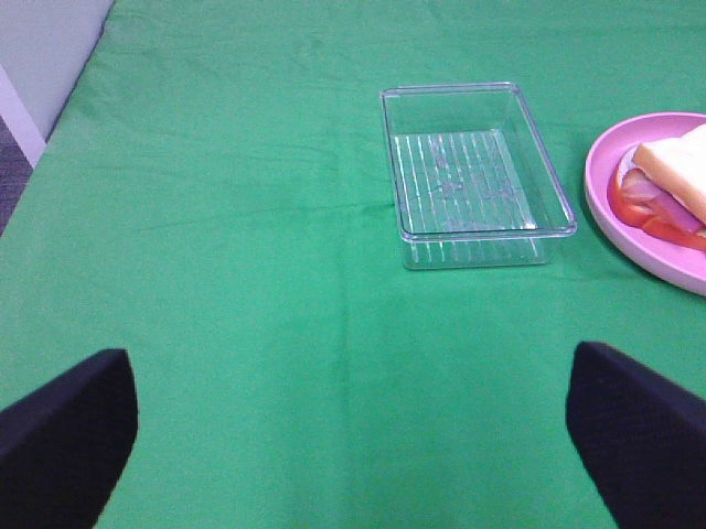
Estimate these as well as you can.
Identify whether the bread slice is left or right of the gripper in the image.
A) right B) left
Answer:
A) right
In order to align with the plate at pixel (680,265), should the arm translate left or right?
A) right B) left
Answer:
A) right
